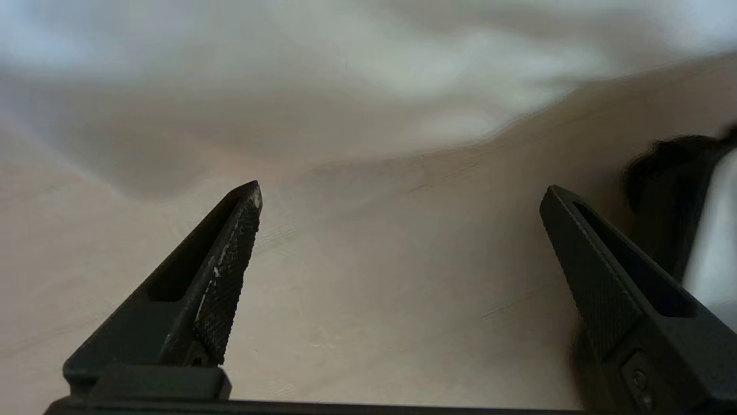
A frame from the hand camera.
<question>Does point x=322, y=294 fall at a range of less than 0.2m from the camera?</question>
<answer>no</answer>
<question>Where along the depth axis is point x=254, y=147, counting from the camera (metres)? Use a full sentence.</question>
<answer>Measured from the camera, point x=254, y=147 is 0.535m away.</answer>
<question>please estimate depth for point x=86, y=263
Use metres. Use a full sentence.</question>
<answer>Point x=86, y=263 has a depth from the camera of 0.519m.</answer>
<question>Looking at this photo, what's the depth of point x=307, y=171 (metres)? Use a full sentence.</question>
<answer>From the viewpoint of this photo, point x=307, y=171 is 0.536m away.</answer>
<question>how far away is point x=361, y=277 from the camera in this shot
Use metres. Use a full sentence.</question>
<answer>The range from the camera to point x=361, y=277 is 0.530m.</answer>
